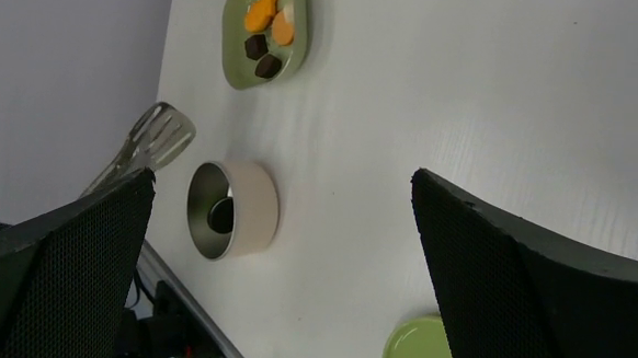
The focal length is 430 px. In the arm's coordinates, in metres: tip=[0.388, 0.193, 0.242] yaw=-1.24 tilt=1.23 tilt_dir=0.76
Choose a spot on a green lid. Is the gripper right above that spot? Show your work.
Green lid: pixel (416, 350)
Spot straight below the gripper: (530, 180)
Offset right in the picture ≈ -0.095 m
Offset up in the picture ≈ -0.136 m
Picture right, in the arm's axes = (cos(yaw), sin(yaw)) = (cos(-1.24), sin(-1.24)) = (0.325, -0.946)
Picture up, in the arm's axes = (-sin(yaw), cos(yaw)) = (0.946, 0.325)
Move = offset right · picture right + offset up · picture up = -0.095 · (0.325, -0.946) + (-0.136) · (0.946, 0.325) = (-0.160, 0.046) m
Goal = tip + move = (0.388, 0.193) + (-0.160, 0.046) = (0.228, 0.239) m
Distance to move = √((-0.160)² + 0.046²) = 0.166 m
Lined up (within 0.02 m)? 0.166 ≥ 0.02, so no
